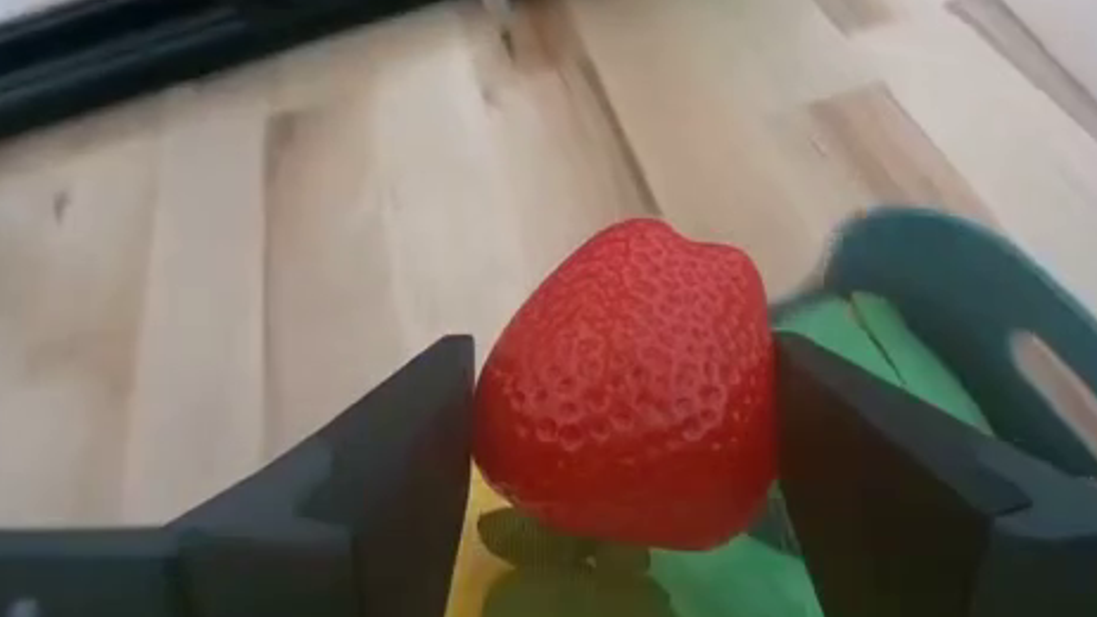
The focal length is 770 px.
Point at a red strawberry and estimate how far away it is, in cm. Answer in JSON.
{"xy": [623, 397], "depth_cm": 9.1}
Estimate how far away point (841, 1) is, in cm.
30.6
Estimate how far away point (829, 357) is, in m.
0.095
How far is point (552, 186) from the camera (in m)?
0.274
